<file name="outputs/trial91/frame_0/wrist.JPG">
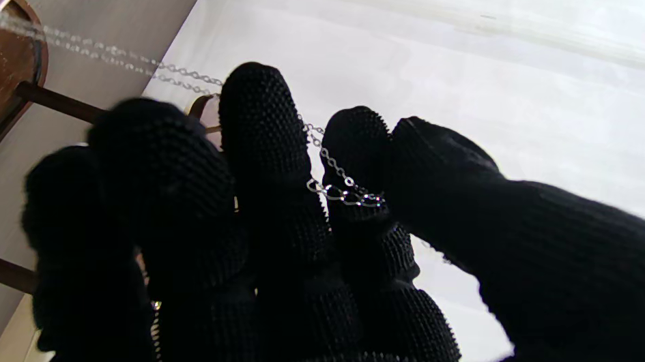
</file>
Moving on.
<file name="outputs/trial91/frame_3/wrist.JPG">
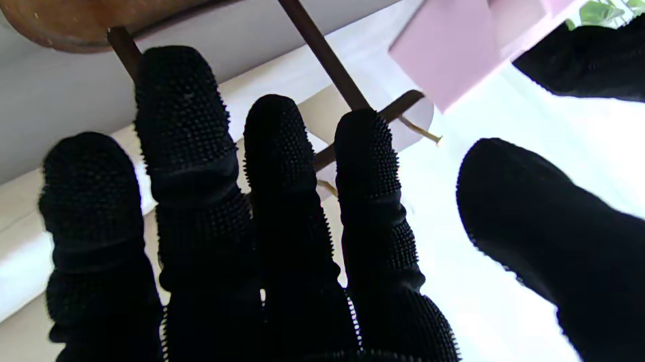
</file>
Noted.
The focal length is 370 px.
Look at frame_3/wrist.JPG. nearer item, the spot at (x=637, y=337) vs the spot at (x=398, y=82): The spot at (x=637, y=337)
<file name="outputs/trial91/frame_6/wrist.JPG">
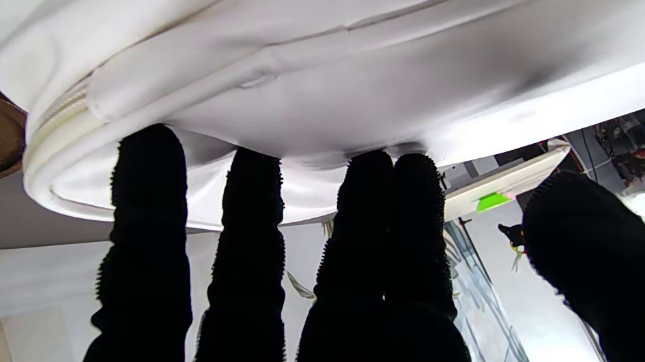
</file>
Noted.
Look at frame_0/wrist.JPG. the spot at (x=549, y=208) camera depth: 65mm
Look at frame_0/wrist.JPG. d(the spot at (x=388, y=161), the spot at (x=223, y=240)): 41mm
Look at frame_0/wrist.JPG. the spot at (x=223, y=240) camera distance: 74mm
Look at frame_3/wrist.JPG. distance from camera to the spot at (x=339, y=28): 540mm
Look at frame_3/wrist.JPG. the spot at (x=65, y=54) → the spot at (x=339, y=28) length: 388mm
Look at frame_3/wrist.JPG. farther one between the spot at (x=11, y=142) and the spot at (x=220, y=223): The spot at (x=11, y=142)
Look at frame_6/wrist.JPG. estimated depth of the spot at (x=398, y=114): 109mm
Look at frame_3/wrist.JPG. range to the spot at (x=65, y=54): 237mm
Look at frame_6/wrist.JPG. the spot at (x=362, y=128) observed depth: 112mm
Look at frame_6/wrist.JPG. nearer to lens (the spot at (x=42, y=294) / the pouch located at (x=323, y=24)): The pouch located at (x=323, y=24)
